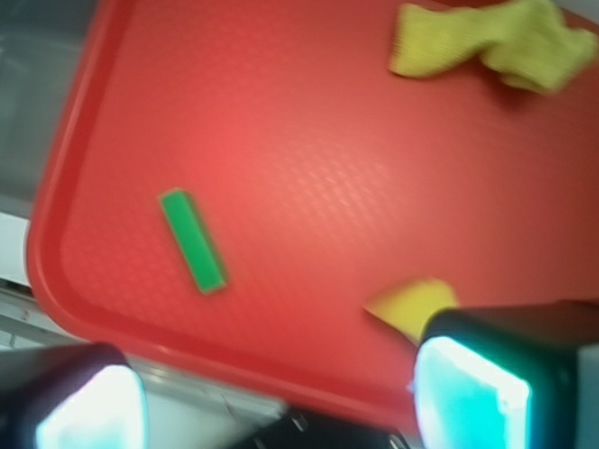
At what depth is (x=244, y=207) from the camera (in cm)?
24.1

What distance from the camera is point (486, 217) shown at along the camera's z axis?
0.248 metres

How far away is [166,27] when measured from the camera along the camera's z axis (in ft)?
0.822

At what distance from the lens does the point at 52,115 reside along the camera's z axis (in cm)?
26.7

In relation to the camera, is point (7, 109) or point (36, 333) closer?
point (36, 333)

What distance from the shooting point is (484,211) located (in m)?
0.248

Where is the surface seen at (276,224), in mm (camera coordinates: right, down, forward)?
(-15, 0, 241)

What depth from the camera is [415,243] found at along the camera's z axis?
0.244 m

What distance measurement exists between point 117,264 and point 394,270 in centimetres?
17.7

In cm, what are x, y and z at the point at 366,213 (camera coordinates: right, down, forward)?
(4.3, -0.7, 24.4)

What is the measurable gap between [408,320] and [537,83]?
163mm

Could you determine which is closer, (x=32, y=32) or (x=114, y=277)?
(x=114, y=277)

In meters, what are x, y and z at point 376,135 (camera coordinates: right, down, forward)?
(0.051, -0.058, 0.250)

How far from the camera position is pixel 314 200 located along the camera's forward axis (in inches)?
9.58

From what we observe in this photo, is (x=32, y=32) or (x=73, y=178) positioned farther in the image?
(x=32, y=32)

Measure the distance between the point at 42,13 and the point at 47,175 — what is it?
0.144 m

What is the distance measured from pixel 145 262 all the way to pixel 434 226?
187 millimetres

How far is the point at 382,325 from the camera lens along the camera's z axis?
23.7cm

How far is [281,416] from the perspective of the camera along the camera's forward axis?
0.222m

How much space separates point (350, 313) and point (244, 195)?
101 mm

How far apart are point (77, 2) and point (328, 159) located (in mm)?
221
